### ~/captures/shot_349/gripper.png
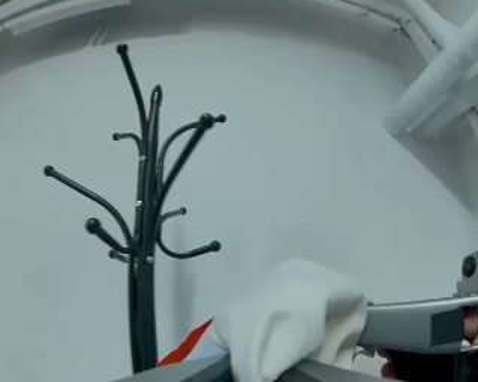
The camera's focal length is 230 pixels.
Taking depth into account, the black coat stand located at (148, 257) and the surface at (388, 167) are 109.5 centimetres apart.
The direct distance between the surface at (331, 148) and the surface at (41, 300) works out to 132.8 centimetres.
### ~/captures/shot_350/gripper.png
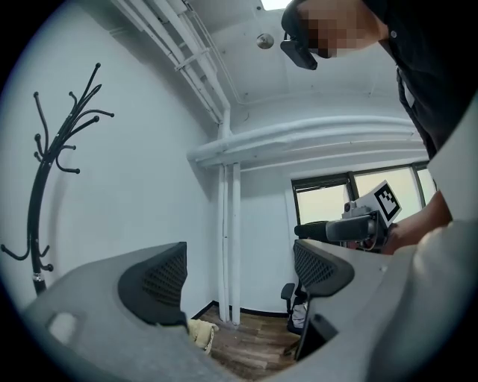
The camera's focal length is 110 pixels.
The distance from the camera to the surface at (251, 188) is 145.6 centimetres.
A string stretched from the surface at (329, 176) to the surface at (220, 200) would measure 152.3 centimetres.
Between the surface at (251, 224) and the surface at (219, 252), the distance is 48.6 centimetres.
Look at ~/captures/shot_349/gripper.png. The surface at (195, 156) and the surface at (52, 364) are 96.3 centimetres apart.
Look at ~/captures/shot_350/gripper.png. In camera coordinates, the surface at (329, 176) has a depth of 137.1 centimetres.
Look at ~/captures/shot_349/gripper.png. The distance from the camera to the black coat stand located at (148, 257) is 35.5 centimetres.
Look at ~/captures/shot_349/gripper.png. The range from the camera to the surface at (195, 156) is 90.9 centimetres.
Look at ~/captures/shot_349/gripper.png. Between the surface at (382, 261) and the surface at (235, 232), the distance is 60.4 centimetres.
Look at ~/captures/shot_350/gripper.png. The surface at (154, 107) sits 83.2 centimetres from the camera.
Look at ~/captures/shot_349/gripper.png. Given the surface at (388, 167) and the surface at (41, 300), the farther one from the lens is the surface at (388, 167).
